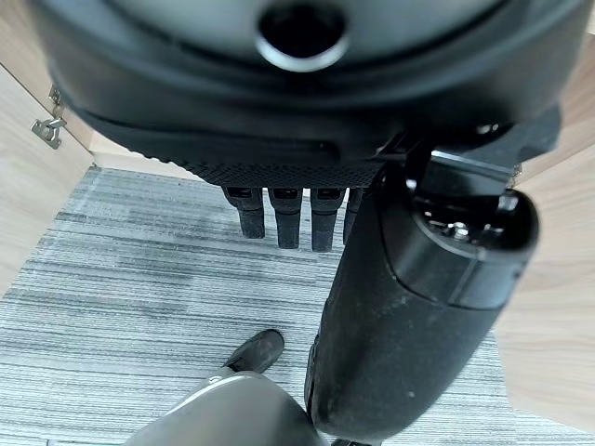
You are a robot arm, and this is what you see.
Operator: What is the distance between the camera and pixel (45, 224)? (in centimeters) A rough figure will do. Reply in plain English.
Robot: Relative to the camera, pixel (45, 224) sits at a depth of 52 cm.
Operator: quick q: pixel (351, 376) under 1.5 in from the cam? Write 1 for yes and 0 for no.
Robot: 0
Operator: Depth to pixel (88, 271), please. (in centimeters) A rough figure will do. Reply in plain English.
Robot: In camera coordinates, pixel (88, 271) has a depth of 55 cm.
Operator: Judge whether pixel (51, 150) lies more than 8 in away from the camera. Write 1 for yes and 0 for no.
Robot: 1
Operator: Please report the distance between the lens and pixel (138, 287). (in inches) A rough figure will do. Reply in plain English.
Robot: From the lens, pixel (138, 287) is about 22 in away.
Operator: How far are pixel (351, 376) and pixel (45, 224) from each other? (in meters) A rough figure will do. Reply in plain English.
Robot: The distance from pixel (351, 376) to pixel (45, 224) is 0.67 m.
